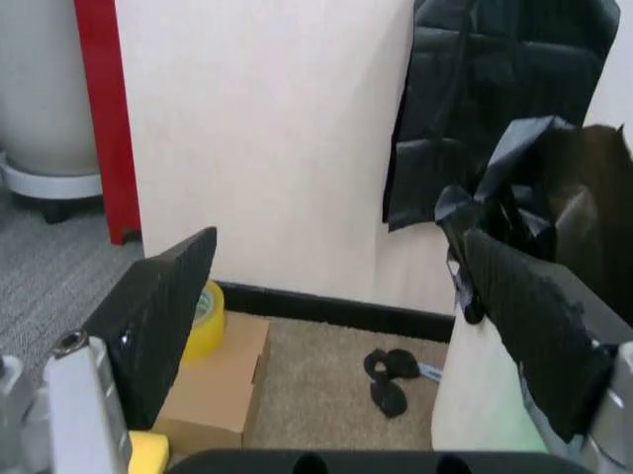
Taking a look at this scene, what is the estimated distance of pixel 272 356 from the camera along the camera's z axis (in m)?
0.607

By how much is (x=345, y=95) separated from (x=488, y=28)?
8.49 inches

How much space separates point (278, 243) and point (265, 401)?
220 mm

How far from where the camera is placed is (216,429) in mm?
438

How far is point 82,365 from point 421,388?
0.614 meters

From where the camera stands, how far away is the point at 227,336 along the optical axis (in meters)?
0.552

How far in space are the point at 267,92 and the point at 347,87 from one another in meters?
0.135

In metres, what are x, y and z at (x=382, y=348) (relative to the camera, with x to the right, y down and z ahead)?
(0.136, 0.163, 0.653)

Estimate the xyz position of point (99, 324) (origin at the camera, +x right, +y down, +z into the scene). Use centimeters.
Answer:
(-5.1, 1.5, 7.5)

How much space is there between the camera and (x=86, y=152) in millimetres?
816

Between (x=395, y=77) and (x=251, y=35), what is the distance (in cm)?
23.8

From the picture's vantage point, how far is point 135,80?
1.774 ft

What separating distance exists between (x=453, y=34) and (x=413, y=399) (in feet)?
1.484

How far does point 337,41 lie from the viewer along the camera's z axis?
0.506m

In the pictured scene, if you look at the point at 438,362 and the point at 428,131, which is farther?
the point at 438,362

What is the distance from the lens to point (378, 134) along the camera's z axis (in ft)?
1.810

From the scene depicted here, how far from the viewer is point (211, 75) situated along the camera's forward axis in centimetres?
53.3

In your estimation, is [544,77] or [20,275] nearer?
[544,77]

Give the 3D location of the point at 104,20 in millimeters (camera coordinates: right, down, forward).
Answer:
(-430, -338, 641)

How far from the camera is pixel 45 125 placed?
752 mm

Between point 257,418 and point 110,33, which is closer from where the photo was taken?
point 257,418
